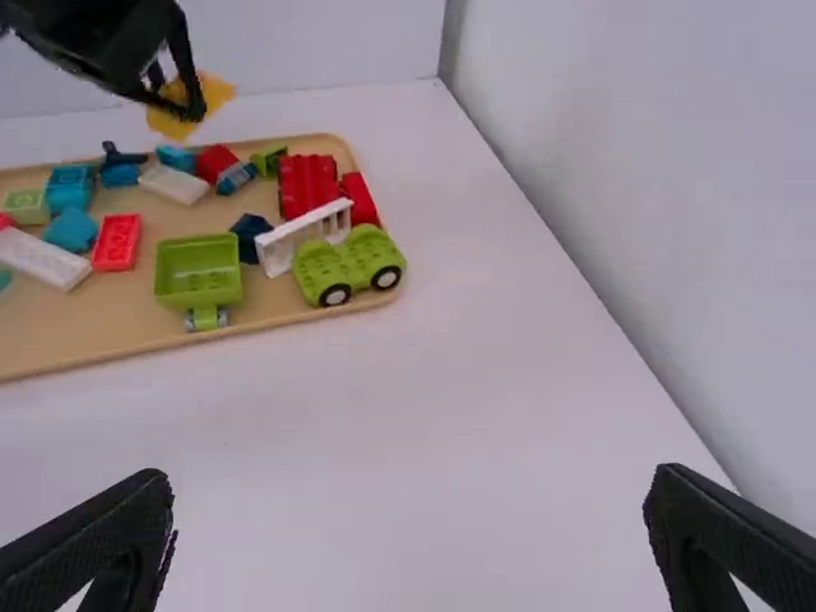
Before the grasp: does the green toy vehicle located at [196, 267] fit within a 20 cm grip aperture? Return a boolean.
True

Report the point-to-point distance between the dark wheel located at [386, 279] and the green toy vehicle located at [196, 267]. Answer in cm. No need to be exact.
16 cm.

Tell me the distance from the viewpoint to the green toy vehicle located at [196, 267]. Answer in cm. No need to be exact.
42 cm.

